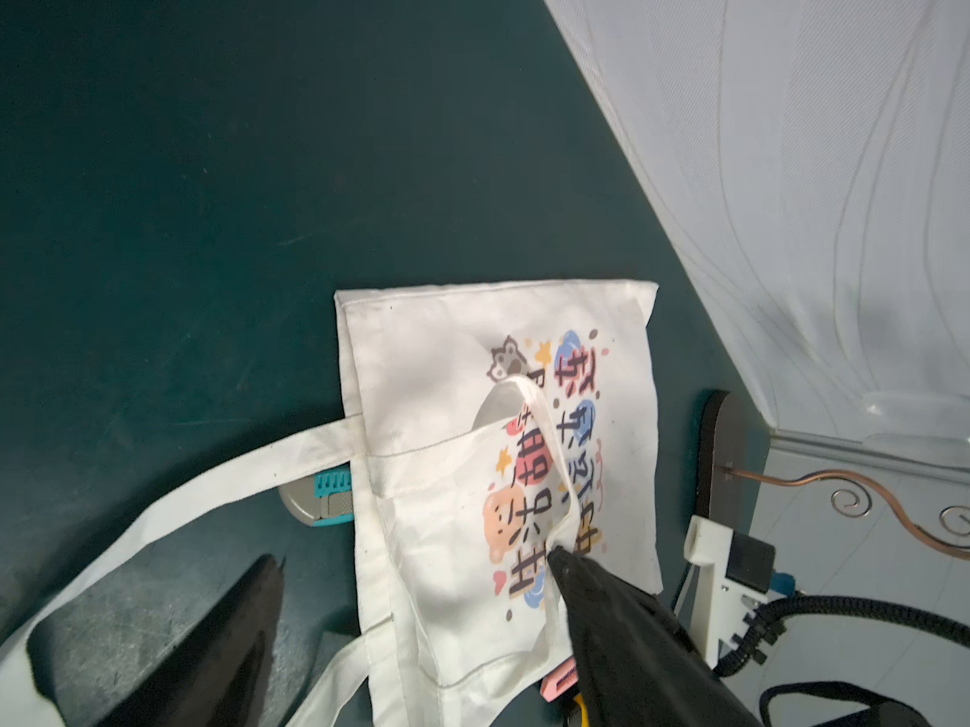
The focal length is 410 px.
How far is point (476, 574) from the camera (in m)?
0.314
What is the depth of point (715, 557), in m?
0.274
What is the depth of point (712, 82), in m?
0.342
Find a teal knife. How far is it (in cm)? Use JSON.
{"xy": [330, 500], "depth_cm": 26.0}
